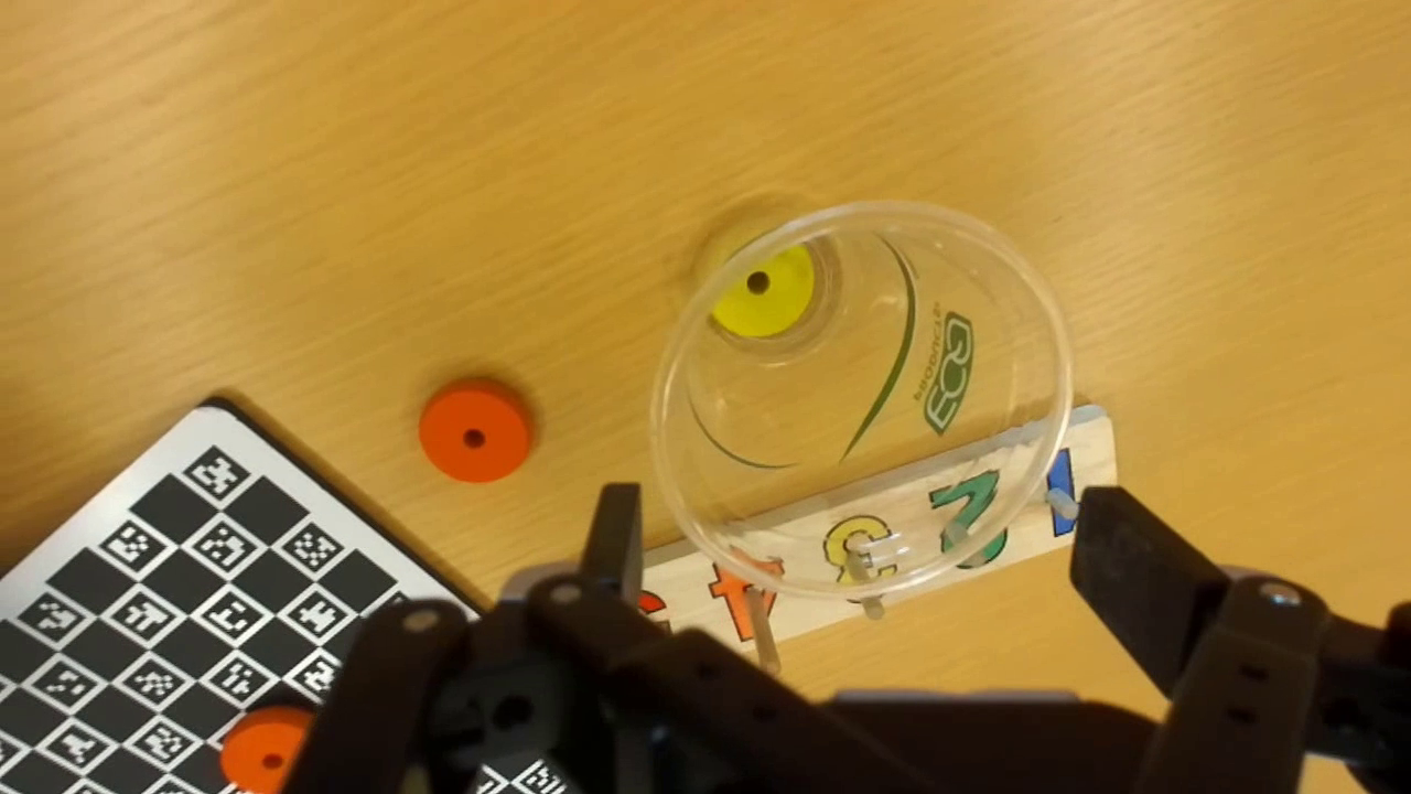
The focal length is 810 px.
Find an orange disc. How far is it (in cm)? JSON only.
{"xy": [477, 433], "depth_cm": 27.9}
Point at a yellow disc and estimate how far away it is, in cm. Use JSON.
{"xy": [762, 307], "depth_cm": 26.5}
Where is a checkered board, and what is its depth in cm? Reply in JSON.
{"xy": [189, 604], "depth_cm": 28.7}
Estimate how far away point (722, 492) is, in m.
0.307
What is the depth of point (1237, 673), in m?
0.091
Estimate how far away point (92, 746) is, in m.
0.300
